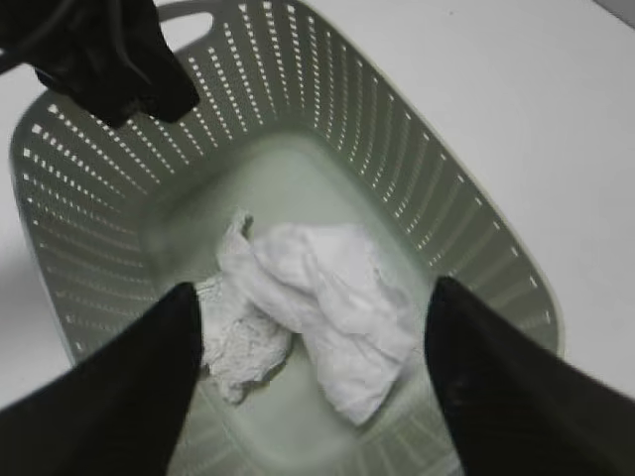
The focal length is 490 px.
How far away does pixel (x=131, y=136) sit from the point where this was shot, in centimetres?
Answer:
It's about 27.2 centimetres away.
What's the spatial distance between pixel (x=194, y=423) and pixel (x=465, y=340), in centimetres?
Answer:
About 21.0 centimetres, straight-line.
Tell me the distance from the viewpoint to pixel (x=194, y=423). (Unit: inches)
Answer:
10.3 inches.
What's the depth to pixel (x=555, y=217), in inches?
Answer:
It's 12.5 inches away.
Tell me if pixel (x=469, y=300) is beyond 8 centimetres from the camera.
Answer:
Yep
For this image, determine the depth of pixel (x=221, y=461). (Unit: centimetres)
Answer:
Roughly 25.7 centimetres.
